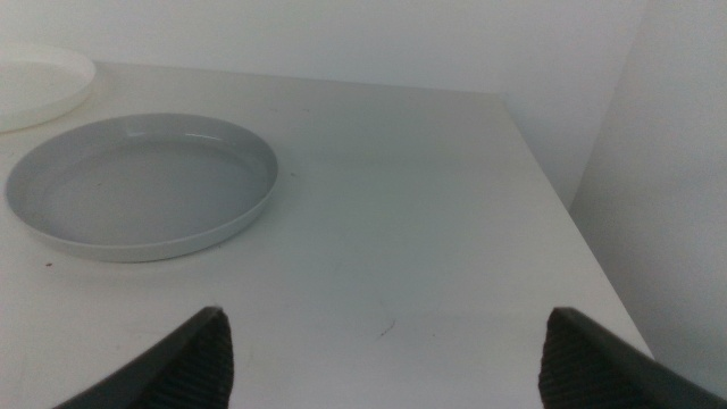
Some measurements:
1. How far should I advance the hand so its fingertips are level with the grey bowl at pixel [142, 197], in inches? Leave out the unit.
10.4
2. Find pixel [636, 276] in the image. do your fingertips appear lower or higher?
lower
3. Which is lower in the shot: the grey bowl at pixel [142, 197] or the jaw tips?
the jaw tips
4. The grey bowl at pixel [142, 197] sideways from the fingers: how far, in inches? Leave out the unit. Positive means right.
-6.9
